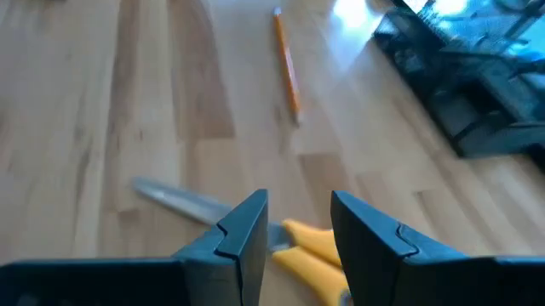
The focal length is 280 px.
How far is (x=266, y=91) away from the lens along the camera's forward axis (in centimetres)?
25.2

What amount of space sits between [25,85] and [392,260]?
247 millimetres

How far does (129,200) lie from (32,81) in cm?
11.9

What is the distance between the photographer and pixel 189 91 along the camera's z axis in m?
0.227

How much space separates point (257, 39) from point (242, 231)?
0.886ft

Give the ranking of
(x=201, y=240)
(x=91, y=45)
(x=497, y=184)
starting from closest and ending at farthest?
(x=201, y=240) < (x=91, y=45) < (x=497, y=184)

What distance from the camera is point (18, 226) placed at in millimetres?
139

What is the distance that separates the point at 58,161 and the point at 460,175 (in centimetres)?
31.6

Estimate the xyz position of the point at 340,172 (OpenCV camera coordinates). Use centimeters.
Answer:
(4.9, 1.5, 21.8)

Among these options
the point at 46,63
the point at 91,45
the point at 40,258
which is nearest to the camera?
the point at 40,258

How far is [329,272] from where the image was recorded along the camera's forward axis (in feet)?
0.530

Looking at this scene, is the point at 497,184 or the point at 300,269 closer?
the point at 300,269

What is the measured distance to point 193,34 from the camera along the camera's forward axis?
0.273 meters

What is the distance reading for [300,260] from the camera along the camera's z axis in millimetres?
162

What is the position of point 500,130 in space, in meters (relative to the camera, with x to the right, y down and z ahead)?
(0.192, -0.020, 0.237)

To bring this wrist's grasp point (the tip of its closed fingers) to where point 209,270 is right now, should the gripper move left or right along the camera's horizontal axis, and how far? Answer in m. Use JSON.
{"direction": "left", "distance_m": 0.020}

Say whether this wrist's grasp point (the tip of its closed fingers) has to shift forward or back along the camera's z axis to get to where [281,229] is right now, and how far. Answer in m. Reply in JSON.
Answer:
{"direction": "forward", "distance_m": 0.065}

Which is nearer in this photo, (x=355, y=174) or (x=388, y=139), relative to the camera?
(x=355, y=174)

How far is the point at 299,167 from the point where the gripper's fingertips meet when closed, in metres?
0.103

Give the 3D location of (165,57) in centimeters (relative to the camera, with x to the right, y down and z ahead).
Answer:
(-10.0, -8.5, 24.3)

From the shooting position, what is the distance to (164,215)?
16.3cm

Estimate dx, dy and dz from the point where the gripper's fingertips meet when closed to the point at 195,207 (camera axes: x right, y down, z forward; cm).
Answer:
(-6.1, 1.5, 6.0)

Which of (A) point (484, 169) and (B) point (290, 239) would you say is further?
(A) point (484, 169)

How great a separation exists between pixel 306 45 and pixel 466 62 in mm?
176

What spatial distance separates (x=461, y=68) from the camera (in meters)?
0.305

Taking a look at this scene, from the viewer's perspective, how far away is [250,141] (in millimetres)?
213

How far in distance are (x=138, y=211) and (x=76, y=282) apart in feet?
0.454
